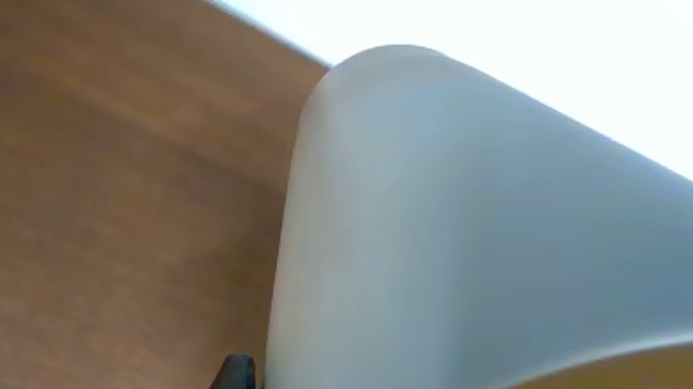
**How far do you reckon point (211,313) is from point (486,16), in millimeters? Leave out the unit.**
339

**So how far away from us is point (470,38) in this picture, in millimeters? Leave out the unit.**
523

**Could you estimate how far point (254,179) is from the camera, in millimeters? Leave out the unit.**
534

